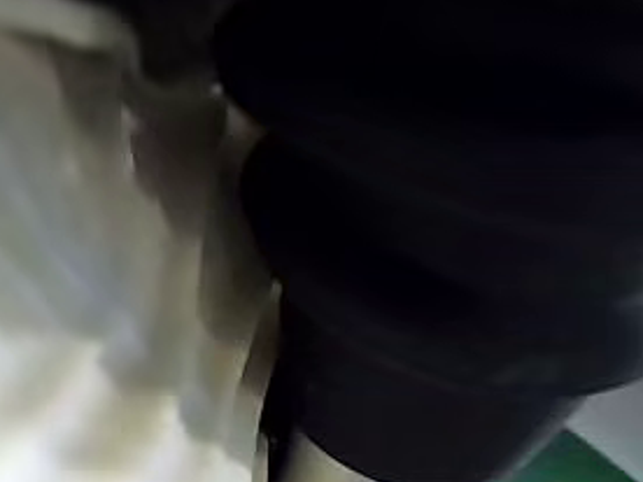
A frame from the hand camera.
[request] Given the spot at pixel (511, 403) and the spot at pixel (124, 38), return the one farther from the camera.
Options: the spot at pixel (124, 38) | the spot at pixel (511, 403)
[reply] the spot at pixel (124, 38)
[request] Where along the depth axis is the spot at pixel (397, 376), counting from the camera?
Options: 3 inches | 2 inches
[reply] 3 inches
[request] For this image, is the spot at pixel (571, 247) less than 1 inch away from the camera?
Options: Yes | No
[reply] No
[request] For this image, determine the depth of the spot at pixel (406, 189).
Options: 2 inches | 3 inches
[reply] 3 inches
